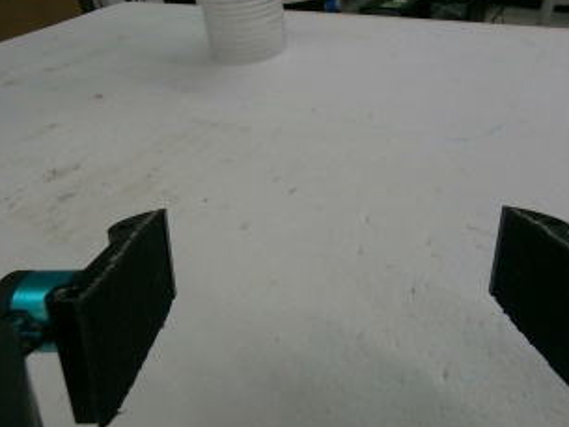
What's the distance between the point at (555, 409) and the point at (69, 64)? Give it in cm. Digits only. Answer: 46.8
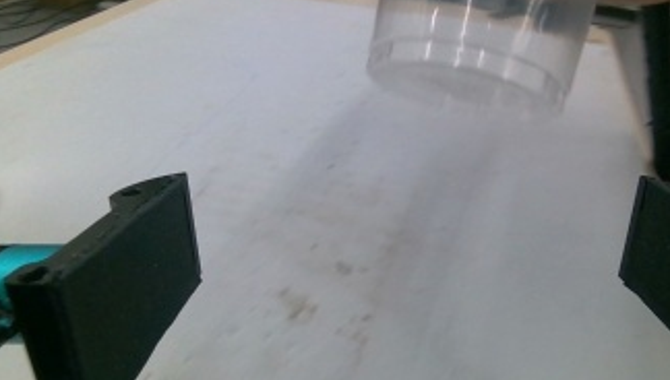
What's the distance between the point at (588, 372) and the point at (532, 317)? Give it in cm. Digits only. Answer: 3.2
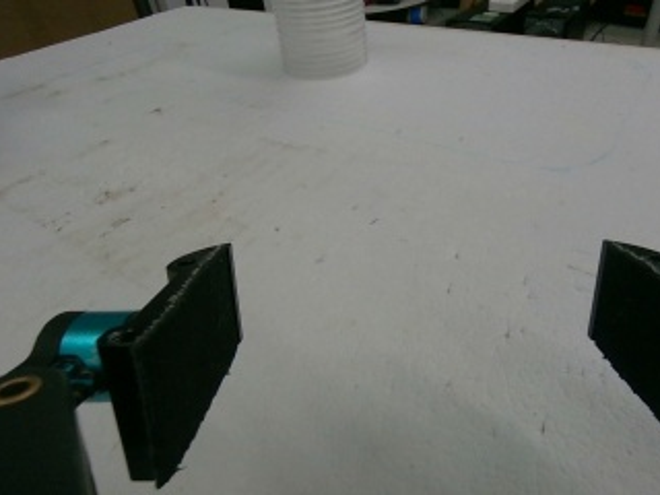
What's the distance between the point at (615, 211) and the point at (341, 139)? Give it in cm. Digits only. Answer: 15.2
